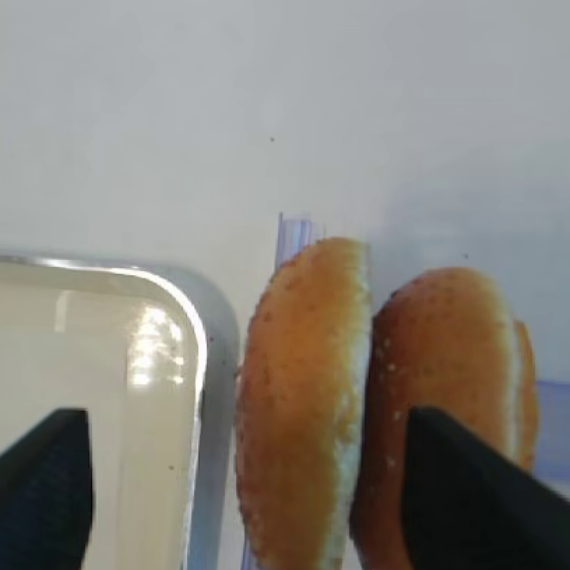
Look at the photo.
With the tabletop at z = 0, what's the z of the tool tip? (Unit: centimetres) 12.6
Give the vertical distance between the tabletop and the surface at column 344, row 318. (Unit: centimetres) 10.1
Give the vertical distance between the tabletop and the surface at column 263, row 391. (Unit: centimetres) 10.0
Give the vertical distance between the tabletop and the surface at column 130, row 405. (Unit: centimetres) 0.0
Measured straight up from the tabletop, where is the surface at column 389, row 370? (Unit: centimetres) 7.8
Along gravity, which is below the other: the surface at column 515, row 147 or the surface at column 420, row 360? surface at column 515, row 147
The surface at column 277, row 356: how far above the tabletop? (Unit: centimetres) 9.9
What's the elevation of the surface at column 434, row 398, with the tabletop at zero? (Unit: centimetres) 8.9
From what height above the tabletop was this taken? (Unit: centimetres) 24.7
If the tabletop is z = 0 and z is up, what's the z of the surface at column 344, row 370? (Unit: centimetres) 10.7
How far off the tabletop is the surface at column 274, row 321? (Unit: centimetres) 9.3
